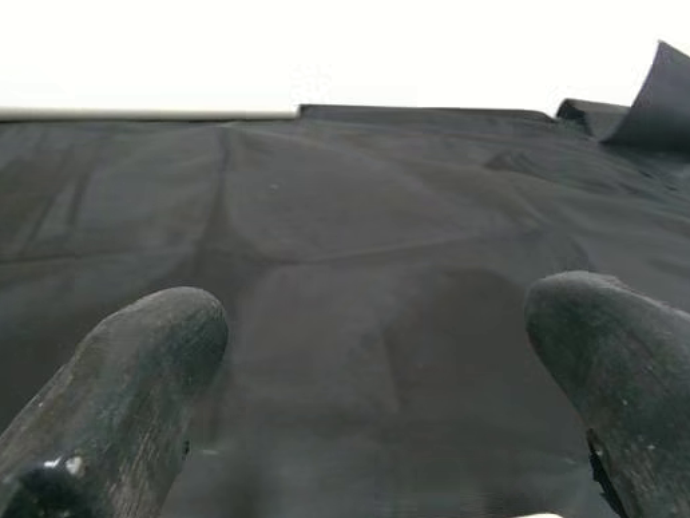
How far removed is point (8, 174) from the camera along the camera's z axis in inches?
15.34

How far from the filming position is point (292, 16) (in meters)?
0.521

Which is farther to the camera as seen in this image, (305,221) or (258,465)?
(305,221)

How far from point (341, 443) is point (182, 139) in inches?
13.99

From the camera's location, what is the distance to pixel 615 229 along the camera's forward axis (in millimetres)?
339

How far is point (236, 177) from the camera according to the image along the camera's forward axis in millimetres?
392

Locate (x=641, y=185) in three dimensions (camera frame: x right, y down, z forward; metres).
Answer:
(0.226, -0.056, 0.416)

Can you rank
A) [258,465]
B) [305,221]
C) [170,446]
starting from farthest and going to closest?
[305,221] > [258,465] > [170,446]

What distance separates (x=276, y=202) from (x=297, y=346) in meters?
0.152

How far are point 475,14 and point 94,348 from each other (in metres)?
0.566

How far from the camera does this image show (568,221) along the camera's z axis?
34.3cm

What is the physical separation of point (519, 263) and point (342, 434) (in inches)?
6.11

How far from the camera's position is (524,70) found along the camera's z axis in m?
0.572

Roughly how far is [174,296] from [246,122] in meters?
0.467

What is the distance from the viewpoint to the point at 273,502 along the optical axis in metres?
0.157

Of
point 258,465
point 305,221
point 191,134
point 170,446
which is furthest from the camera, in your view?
point 191,134

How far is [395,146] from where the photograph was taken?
1.522ft

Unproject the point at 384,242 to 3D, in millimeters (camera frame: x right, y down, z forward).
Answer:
(22, -9, 305)

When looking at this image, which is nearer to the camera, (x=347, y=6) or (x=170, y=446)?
(x=170, y=446)

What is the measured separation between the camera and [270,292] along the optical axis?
10.05 inches

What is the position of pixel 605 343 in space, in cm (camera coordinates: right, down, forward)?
(3.8, 1.2, 8.0)

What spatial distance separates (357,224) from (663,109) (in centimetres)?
31.4

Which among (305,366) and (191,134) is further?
(191,134)
